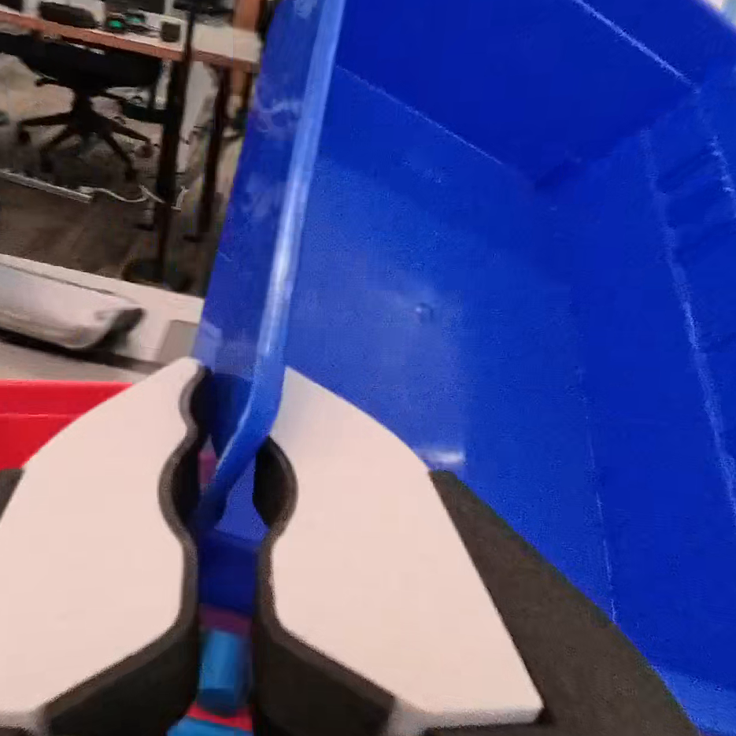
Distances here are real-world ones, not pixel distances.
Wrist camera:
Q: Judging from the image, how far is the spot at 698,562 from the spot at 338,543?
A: Taking depth into account, the spot at 698,562 and the spot at 338,543 are 20.8 cm apart.
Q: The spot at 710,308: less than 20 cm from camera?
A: nope
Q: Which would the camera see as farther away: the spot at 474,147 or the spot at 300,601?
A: Of the spot at 474,147 and the spot at 300,601, the more distant from the viewpoint is the spot at 474,147.
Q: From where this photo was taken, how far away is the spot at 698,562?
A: Along the camera's viewing axis, the spot at 698,562 is 24.8 cm out.
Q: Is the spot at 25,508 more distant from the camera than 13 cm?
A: nope
